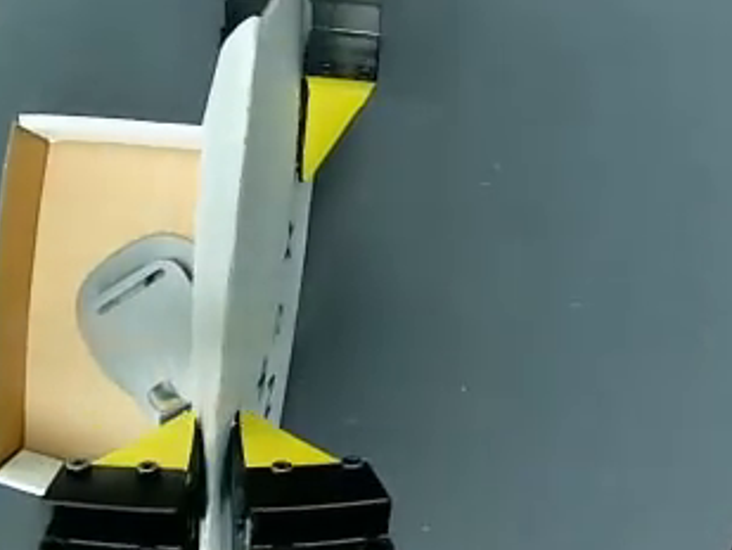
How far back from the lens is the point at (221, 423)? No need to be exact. Around 10 cm.
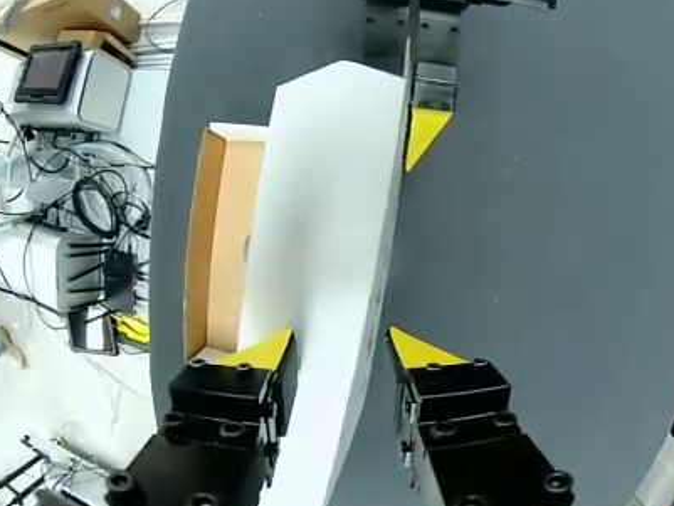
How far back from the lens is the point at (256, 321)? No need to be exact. Around 14 cm.
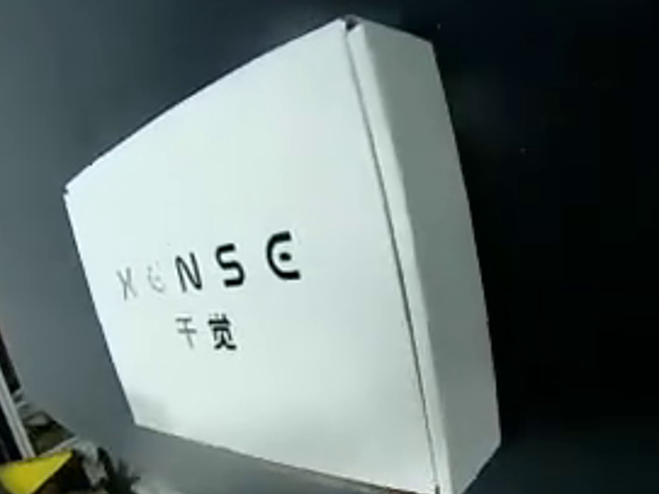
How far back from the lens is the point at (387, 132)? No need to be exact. Around 12 cm.
